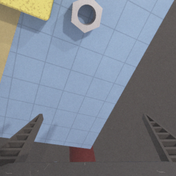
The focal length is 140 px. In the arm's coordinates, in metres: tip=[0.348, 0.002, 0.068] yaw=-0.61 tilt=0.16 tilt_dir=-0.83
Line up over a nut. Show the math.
Nut: pixel (96, 14)
Going straight down, the gripper lands at: (79, 62)
Gap right in the picture ≈ 0.025 m
Gap up in the picture ≈ 0.071 m
Picture right, in the arm's axes = (cos(yaw), sin(yaw)) = (cos(-0.61), sin(-0.61)) = (0.820, -0.573)
Picture up, in the arm's axes = (-sin(yaw), cos(yaw)) = (0.573, 0.820)
Move = gap right · picture right + gap up · picture up = 0.025 · (0.820, -0.573) + 0.071 · (0.573, 0.820) = (0.061, 0.044) m
Goal = tip + move = (0.348, 0.002) + (0.061, 0.044) = (0.409, 0.046) m
Distance to move = √(0.061² + 0.044²) = 0.075 m
Already lined up (within 0.02 m)? 0.075 ≥ 0.02, so no
